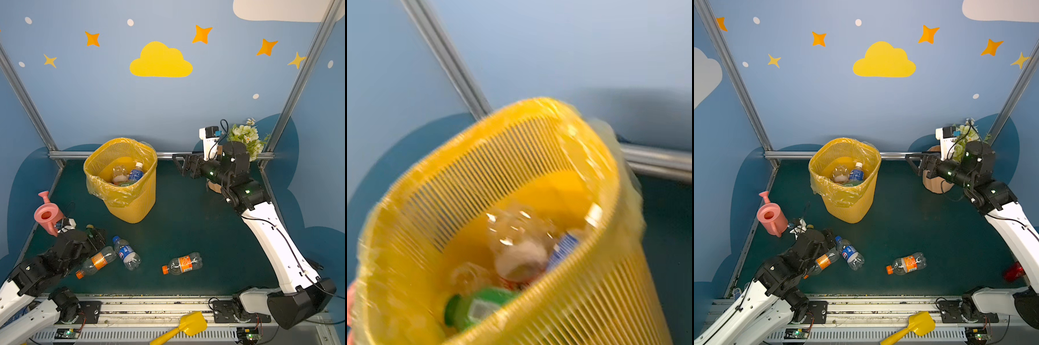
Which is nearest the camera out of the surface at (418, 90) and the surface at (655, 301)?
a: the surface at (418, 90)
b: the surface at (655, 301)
b: the surface at (655, 301)
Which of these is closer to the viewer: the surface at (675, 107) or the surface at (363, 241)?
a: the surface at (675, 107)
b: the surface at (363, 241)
b: the surface at (363, 241)
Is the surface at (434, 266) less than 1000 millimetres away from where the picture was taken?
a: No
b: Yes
b: Yes
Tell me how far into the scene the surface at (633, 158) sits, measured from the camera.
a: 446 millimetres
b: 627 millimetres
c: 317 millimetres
b: 627 millimetres
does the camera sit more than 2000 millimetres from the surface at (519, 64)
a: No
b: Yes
a: No
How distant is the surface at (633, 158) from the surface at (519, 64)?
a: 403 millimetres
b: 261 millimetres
b: 261 millimetres
